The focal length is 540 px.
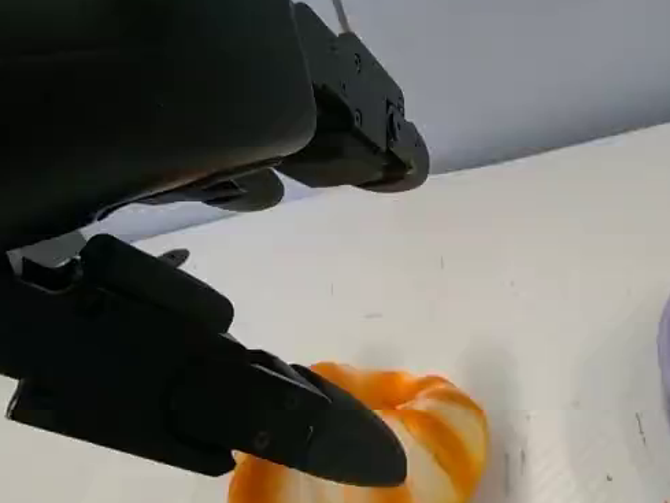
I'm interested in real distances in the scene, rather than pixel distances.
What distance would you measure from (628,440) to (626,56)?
0.33m

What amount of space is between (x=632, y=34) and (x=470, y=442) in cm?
36.1

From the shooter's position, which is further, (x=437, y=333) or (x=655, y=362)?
(x=437, y=333)

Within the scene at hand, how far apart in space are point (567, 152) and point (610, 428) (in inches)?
12.10

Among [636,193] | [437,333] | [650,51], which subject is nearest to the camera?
[437,333]

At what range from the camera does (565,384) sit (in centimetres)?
24.5

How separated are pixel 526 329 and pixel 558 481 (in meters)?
0.10

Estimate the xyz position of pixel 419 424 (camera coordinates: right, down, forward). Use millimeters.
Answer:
(33, 67, 205)

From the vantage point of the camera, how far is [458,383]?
0.27 m

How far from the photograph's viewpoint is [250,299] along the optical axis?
1.415 feet

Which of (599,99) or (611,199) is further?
(599,99)

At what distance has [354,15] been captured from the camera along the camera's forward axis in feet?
1.48

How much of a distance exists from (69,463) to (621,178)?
419 mm

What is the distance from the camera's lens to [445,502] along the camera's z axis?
0.19 m

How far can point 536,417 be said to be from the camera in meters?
0.23

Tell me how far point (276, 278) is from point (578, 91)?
29.0cm

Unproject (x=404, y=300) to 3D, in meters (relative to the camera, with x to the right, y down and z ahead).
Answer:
(0.045, 0.033, 0.352)

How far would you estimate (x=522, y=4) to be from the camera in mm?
418

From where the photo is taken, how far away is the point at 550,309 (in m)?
0.30

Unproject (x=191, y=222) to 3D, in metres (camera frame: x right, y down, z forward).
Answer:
(-0.173, -0.034, 0.651)

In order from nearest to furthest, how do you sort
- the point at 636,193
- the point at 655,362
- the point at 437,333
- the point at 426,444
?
the point at 426,444 → the point at 655,362 → the point at 437,333 → the point at 636,193

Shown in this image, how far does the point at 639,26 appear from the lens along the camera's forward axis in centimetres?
41.2

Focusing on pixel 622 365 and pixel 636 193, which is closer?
pixel 622 365
